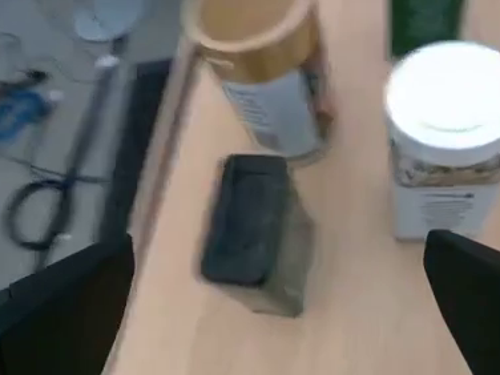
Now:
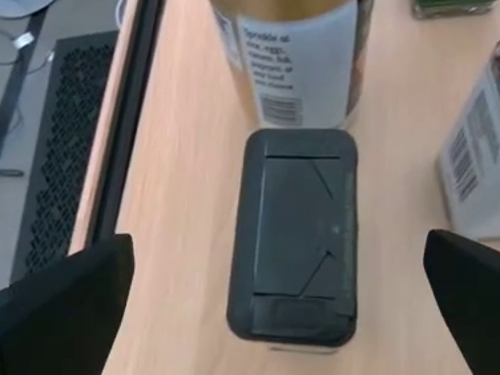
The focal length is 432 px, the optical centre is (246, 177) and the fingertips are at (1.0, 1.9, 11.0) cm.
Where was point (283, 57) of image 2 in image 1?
[258, 105]
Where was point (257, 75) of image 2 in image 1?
[246, 116]
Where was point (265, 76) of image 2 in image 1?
[250, 117]
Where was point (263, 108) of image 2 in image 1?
[257, 138]
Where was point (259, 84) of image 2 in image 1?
[249, 122]
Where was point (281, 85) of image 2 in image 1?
[262, 123]
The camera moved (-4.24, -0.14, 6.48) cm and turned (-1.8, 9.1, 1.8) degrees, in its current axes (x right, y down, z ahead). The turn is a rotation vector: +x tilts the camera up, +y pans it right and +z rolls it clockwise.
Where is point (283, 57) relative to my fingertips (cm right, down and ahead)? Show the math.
Match in image 1: (258, 105)
Lens distortion: small
Corrected for the turn = (258, 105) rotated by (1.8, -9.1, -1.8) degrees = (186, 91)
Parallax in x = 186 - 283 = -97 px
Pixels from centre = 186 - 246 = -60 px
Depth = (focal length * move right - pixels from centre * move ahead) / parallax = (432 * (-4.24) - (-60) * 6.48) / (-97) = (-1831.68 - (-388.8)) / (-97) = -1442.88 / (-97) = 14.9 cm
Right of the camera = (x - centre x) * depth / focal length = (283 - 246) * 14.9 / 432 = 1.3 cm
Down from the camera = (y - centre y) * depth / focal length = (57 - 177) * 14.9 / 432 = -4.1 cm
From the fingertips = (right, down, depth) - fingertips = (1.3, -4.1, 14.9) - (1.0, 1.9, 11.0) = (0.3, -6.0, 3.9) cm
Would the fingertips close on that exact spot? no
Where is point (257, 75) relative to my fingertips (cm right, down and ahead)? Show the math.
Match in image 1: (246, 116)
Lens distortion: small
Corrected for the turn = (246, 116) rotated by (1.8, -9.1, -1.8) degrees = (174, 102)
Parallax in x = 174 - 257 = -83 px
Pixels from centre = 174 - 246 = -72 px
Depth = (focal length * move right - pixels from centre * move ahead) / parallax = (432 * (-4.24) - (-72) * 6.48) / (-83) = (-1831.68 - (-466.56)) / (-83) = -1365.12 / (-83) = 16.4 cm
Right of the camera = (x - centre x) * depth / focal length = (257 - 246) * 16.4 / 432 = 0.4 cm
Down from the camera = (y - centre y) * depth / focal length = (75 - 177) * 16.4 / 432 = -3.9 cm
From the fingertips = (right, down, depth) - fingertips = (0.4, -3.9, 16.4) - (1.0, 1.9, 11.0) = (-0.6, -5.8, 5.4) cm
Would the fingertips close on that exact spot? no
